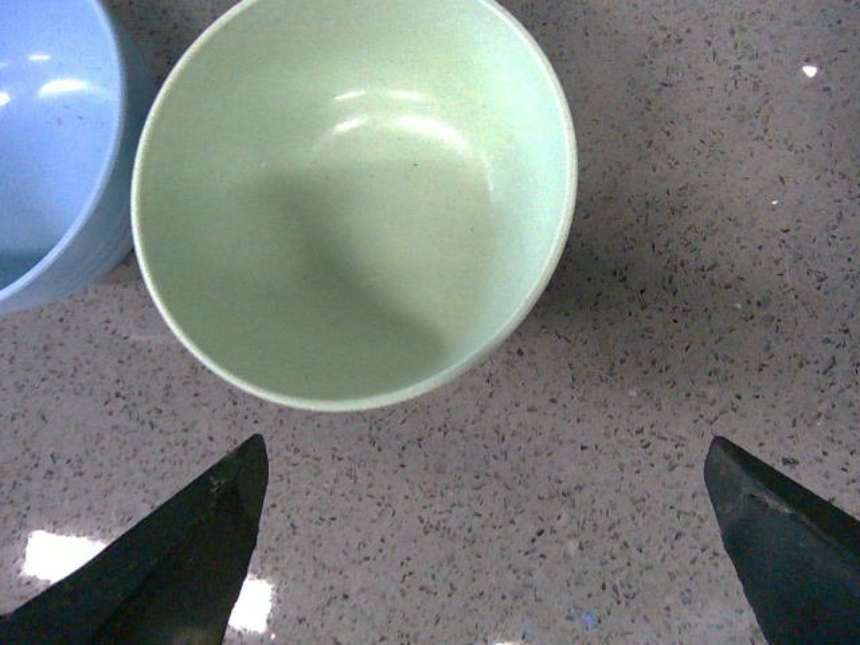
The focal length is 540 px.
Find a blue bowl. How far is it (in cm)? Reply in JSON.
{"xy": [47, 135], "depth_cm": 23.8}
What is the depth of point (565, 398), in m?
0.189
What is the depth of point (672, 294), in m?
0.186
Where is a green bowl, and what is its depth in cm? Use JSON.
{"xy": [351, 202], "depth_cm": 20.9}
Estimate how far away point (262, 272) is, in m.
0.196
